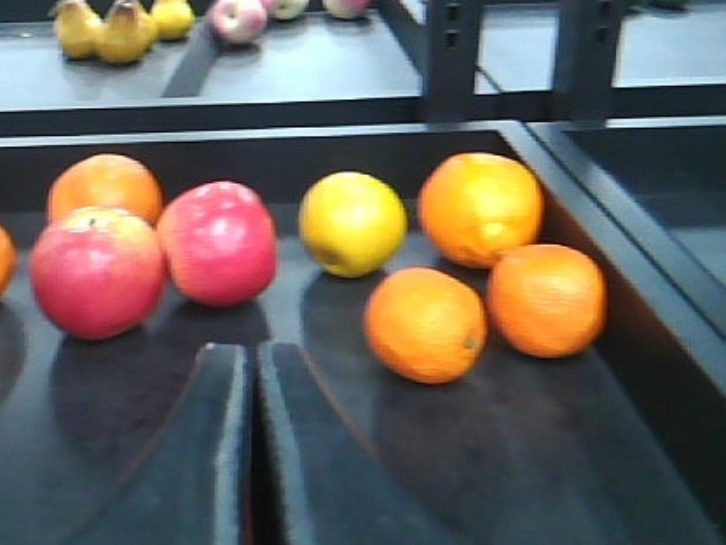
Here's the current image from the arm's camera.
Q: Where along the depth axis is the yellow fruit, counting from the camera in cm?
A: It's 66.3 centimetres away.
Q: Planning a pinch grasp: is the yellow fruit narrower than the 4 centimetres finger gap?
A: no
